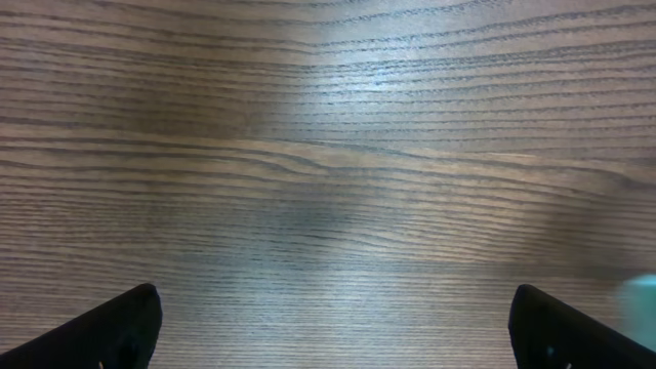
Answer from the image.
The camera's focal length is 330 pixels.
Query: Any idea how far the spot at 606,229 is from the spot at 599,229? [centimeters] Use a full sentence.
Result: The Euclidean distance from the spot at 606,229 to the spot at 599,229 measures 0.5 cm.
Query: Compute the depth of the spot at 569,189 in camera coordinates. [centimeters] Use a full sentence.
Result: Seen from the camera, the spot at 569,189 lies at a depth of 21.2 cm.
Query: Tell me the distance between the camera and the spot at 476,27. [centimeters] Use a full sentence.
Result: The estimated depth of the spot at 476,27 from the camera is 17.7 cm.
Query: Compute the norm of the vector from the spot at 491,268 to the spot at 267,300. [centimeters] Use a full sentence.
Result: Measured in 3D, the distance from the spot at 491,268 to the spot at 267,300 is 15.2 cm.
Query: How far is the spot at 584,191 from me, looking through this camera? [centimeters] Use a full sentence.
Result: Measured from the camera, the spot at 584,191 is 21.4 cm away.
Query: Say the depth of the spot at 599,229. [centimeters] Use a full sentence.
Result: The scene depth at the spot at 599,229 is 22.4 cm.
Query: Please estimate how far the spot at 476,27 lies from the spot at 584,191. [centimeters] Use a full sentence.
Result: Measured in 3D, the distance from the spot at 476,27 to the spot at 584,191 is 13.0 cm.
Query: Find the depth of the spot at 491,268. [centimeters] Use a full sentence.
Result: The camera is separated from the spot at 491,268 by 22.5 cm.
